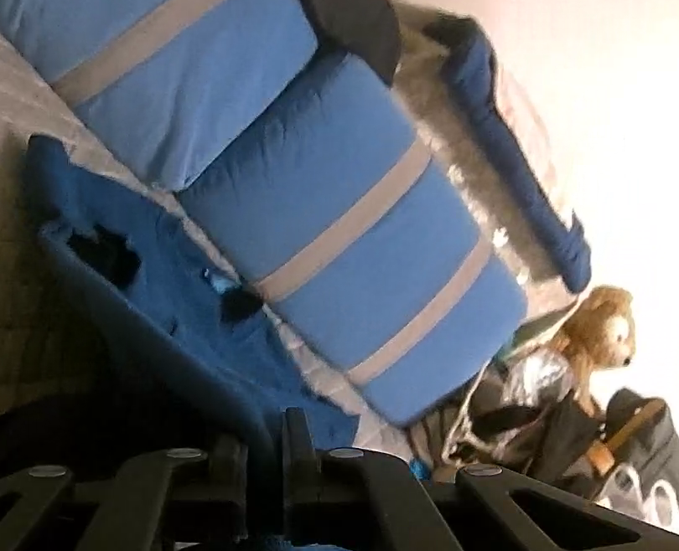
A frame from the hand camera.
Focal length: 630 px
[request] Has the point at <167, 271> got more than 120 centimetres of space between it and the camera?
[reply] No
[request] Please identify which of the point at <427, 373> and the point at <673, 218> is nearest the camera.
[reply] The point at <427, 373>
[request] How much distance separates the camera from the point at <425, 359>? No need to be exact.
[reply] About 99 centimetres
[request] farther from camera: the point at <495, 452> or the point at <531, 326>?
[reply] The point at <531, 326>
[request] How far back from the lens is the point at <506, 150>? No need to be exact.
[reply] About 93 centimetres
